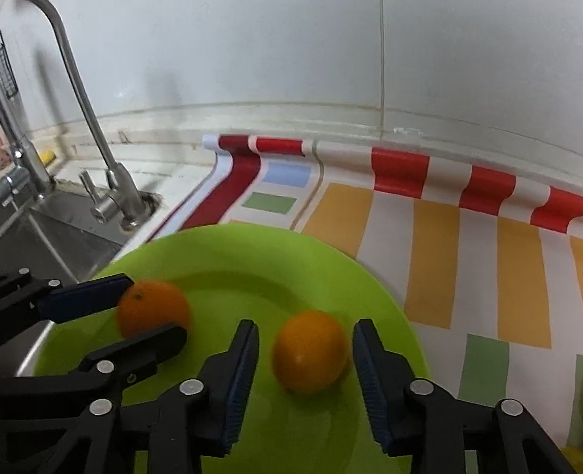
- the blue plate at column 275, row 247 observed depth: Not in this picture
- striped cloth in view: YES
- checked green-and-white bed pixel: Not in the image
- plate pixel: column 350, row 271
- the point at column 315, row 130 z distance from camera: 0.242 m
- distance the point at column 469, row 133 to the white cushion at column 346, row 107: Not found
